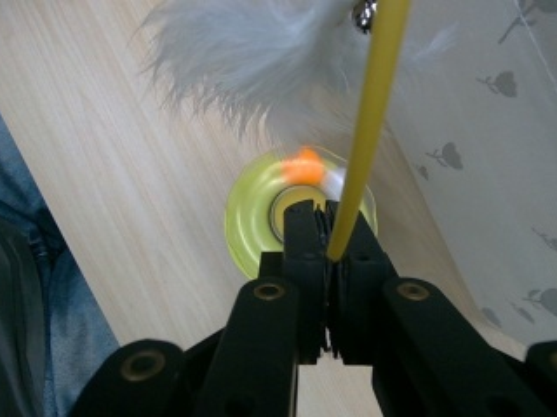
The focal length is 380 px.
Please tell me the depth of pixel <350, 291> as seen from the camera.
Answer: Pixel <350, 291> sits about 0.081 metres away.
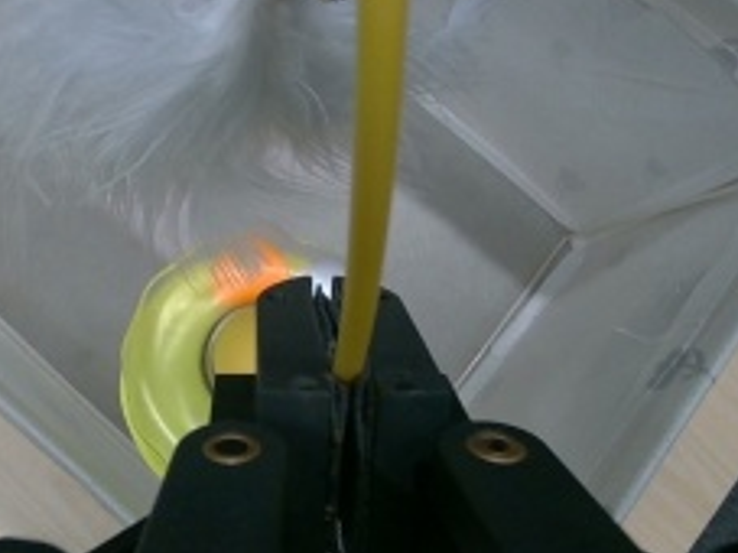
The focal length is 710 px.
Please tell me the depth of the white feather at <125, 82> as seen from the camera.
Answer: The white feather at <125, 82> sits about 0.408 metres away.
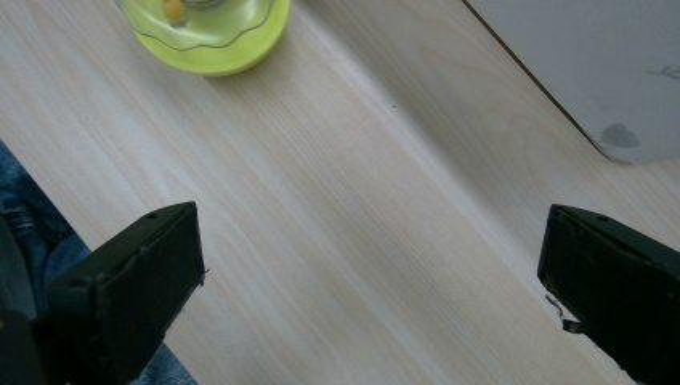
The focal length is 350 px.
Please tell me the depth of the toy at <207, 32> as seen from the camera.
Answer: The toy at <207, 32> sits about 0.171 metres away.
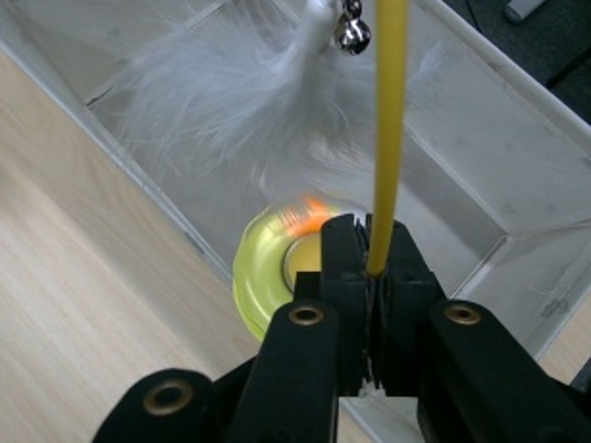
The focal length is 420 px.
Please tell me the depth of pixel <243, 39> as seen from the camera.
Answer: Pixel <243, 39> sits about 0.512 metres away.
